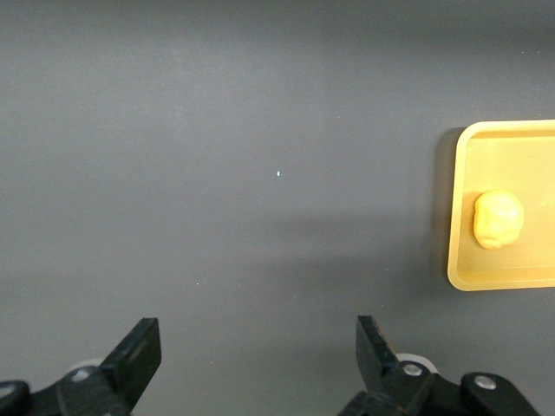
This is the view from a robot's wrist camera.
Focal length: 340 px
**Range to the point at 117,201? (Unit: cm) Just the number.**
51.1

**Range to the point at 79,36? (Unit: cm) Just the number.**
46.3

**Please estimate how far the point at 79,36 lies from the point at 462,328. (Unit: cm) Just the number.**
75.7

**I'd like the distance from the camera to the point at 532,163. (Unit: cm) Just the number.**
52.7

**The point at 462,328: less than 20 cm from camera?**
No.

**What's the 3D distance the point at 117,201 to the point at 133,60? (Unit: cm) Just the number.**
20.7

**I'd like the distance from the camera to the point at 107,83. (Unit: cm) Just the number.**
47.7

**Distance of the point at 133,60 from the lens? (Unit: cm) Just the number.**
47.3

